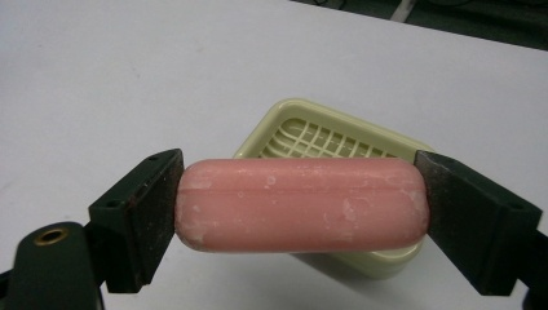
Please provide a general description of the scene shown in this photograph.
A dark two-jawed gripper is holding a pink, rounded bar that resembles soap. Behind the bar, a pale yellow-green plastic dish rests on a plain white surface. A dark area is visible beyond the edge of the surface in the upper right corner.
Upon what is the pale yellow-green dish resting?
The dish is resting on the white surface.
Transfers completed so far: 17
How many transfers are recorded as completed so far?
There are 17 transfers recorded as completed so far.
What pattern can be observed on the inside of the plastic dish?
The inside of the dish has a grid pattern.
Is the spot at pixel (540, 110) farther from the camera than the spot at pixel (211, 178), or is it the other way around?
That's the spot at pixel (540, 110).
